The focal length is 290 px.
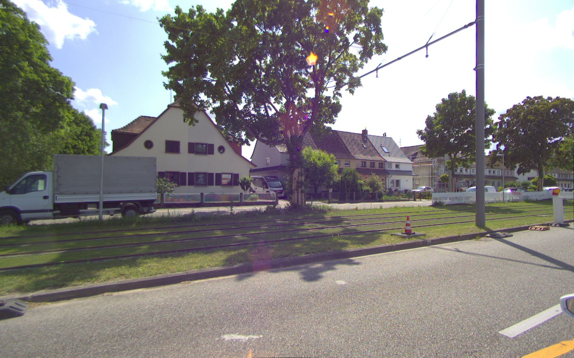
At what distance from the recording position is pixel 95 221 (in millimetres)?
10954

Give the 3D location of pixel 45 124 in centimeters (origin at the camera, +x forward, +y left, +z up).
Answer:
(1211, 1001, 223)

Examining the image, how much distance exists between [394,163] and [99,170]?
46109mm

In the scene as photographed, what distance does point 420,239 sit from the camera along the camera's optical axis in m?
8.13

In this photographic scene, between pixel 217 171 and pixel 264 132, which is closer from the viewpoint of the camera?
pixel 264 132

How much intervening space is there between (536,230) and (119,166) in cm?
1638

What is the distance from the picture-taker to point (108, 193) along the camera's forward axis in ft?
41.3

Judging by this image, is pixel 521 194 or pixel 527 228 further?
pixel 521 194

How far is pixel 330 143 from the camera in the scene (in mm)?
44239

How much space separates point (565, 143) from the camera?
4415cm

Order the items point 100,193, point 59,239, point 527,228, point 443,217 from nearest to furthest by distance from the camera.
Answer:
1. point 59,239
2. point 527,228
3. point 100,193
4. point 443,217

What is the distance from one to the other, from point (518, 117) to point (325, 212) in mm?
31524

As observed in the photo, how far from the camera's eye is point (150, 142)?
1032 inches

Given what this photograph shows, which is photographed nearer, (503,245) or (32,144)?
(503,245)

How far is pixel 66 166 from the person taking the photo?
11948mm

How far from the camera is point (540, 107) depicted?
3259 cm

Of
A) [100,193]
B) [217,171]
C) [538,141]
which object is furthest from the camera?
[538,141]

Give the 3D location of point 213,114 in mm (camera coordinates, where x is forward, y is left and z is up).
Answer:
(18440, 4738, 4011)

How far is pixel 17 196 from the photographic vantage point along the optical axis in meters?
11.2

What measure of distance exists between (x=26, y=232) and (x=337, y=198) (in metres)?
24.1

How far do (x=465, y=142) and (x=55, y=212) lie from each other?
28.7 meters

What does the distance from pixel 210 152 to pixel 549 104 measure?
36.6 metres

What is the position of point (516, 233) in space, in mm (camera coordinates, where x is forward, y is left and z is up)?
(9599, -7422, -1647)
